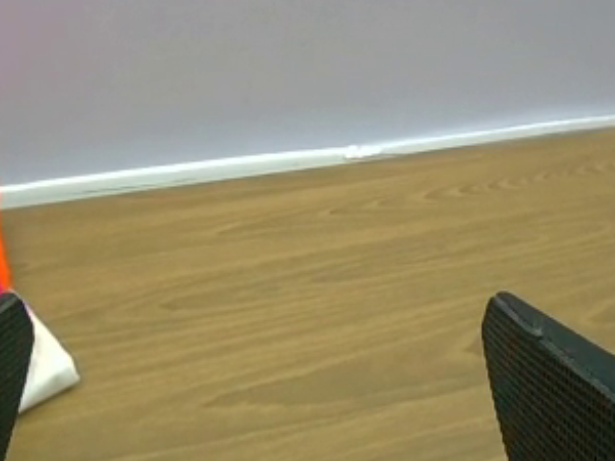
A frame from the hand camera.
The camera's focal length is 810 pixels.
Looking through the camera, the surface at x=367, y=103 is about 75 cm away.
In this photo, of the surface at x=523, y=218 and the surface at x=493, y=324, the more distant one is the surface at x=523, y=218.
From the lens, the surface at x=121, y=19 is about 62 cm away.
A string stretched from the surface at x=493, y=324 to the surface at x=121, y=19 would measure 53 cm.
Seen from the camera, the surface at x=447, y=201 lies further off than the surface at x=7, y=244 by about 10 cm.
